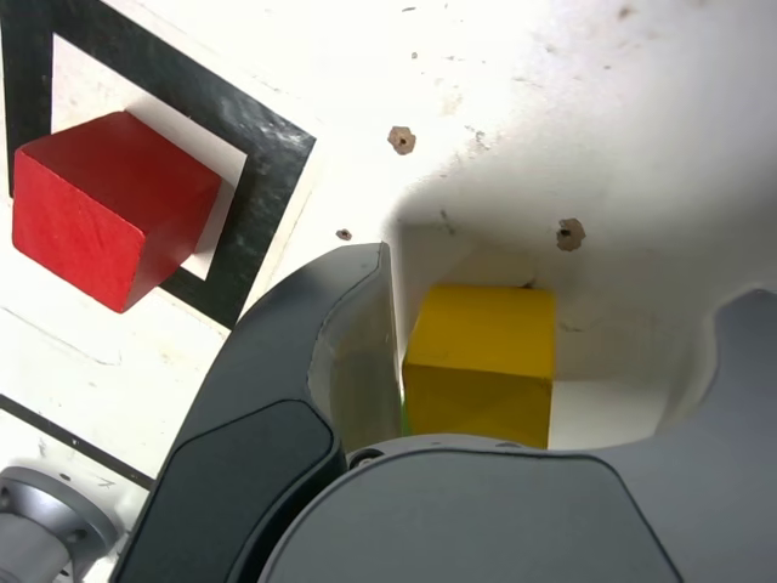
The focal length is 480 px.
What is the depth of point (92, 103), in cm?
15.8
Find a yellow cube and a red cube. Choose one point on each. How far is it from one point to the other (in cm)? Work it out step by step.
Yellow cube: pixel (478, 363), depth ~ 12.0 cm
Red cube: pixel (108, 207), depth ~ 12.8 cm
Offset in the image plane ~ 10.7 cm
Depth offset = 12.8 - 12.0 = 0.8 cm
Distance = sqrt(offset in the image plane**2 + depth offset**2) = sqrt(10.7**2 + 0.8**2) = 10.7 cm
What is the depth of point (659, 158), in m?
0.120
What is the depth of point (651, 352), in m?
0.152
